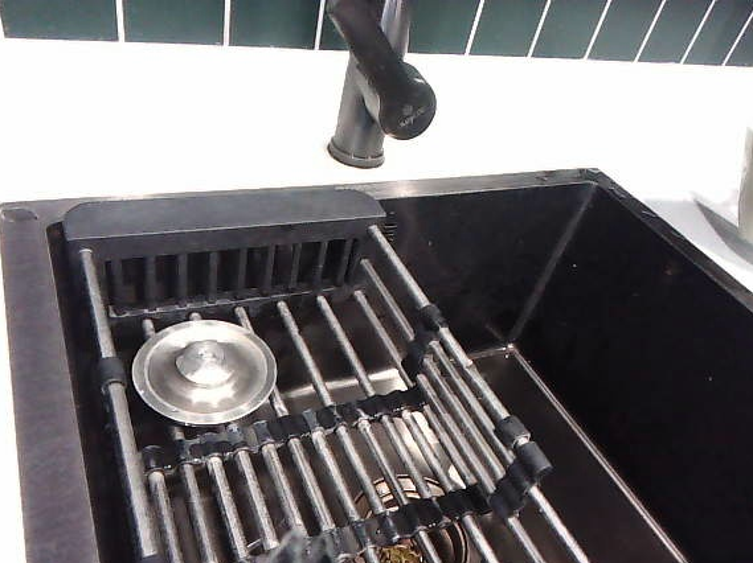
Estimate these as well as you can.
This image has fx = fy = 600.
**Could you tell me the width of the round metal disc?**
approx. 3 in

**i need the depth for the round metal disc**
approx. 14 in

